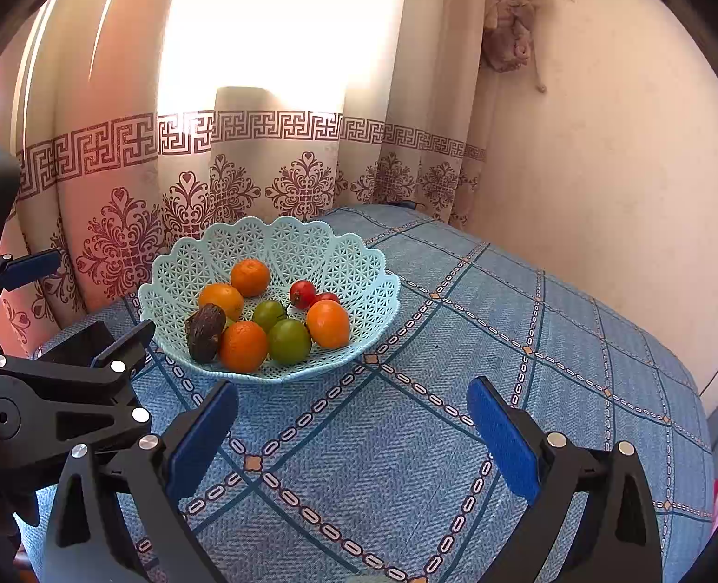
Q1. Given pixel (199, 147) and pixel (509, 219), return the one farther from the camera.
A1. pixel (509, 219)

Q2. I'd like the distance from the camera to pixel (570, 178). A rough figure will do.
A2. 30 in

Q3. How big is the depth gap between pixel (412, 391) and pixel (219, 496)? A rough figure will do.
A3. 4 in

Q4. Looking at this photo, would you say pixel (442, 264) is nearer to the camera than pixel (206, 331)? Answer yes or no.
A4. no

